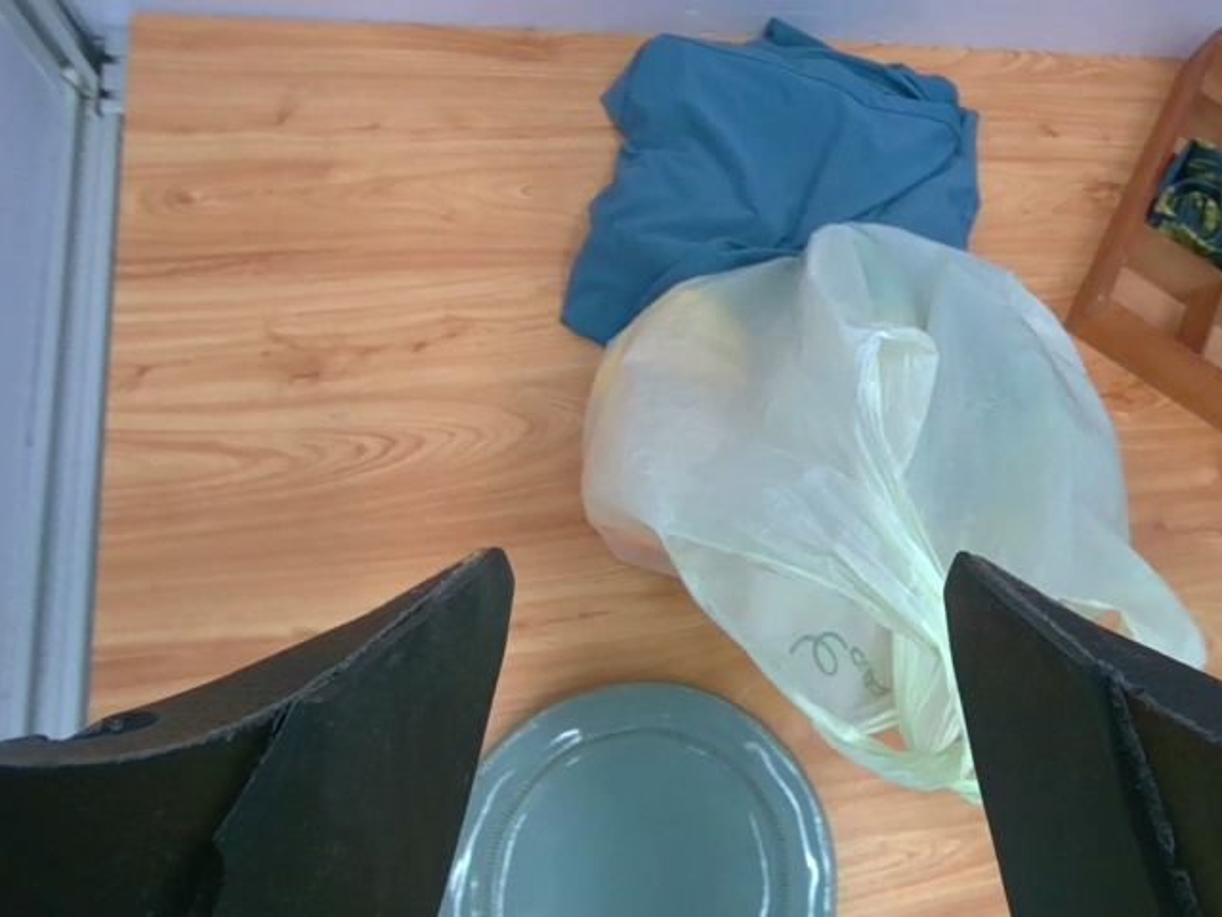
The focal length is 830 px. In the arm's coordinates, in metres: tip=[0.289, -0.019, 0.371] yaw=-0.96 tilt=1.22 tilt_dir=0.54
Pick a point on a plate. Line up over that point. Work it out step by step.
Plate: at (644, 812)
Going straight down, the gripper lands at: (608, 696)
Offset right in the picture ≈ 0.025 m
Offset up in the picture ≈ -0.062 m
Picture right, in the arm's axes = (cos(yaw), sin(yaw)) = (cos(-0.96), sin(-0.96)) = (0.574, -0.819)
Picture up, in the arm's axes = (-sin(yaw), cos(yaw)) = (0.819, 0.574)
Move = offset right · picture right + offset up · picture up = 0.025 · (0.574, -0.819) + (-0.062) · (0.819, 0.574) = (-0.036, -0.056) m
New position = tip + move = (0.289, -0.019) + (-0.036, -0.056) = (0.253, -0.075) m
Length of the move = √((-0.036)² + (-0.056)²) = 0.067 m
Lined up before moving (within 0.02 m)? 0.067 ≥ 0.02, so no
